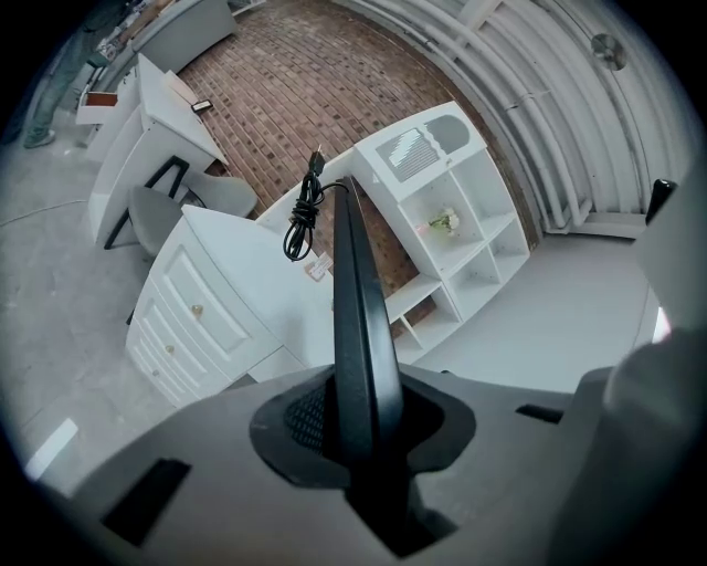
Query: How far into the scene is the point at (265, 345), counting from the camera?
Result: ~34.6 cm
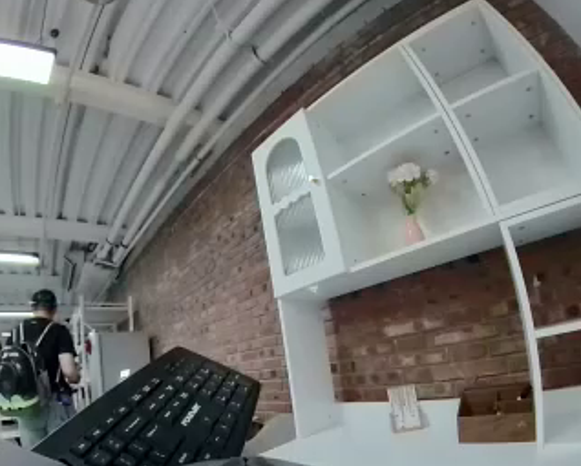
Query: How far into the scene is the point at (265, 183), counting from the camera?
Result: ~114.5 cm
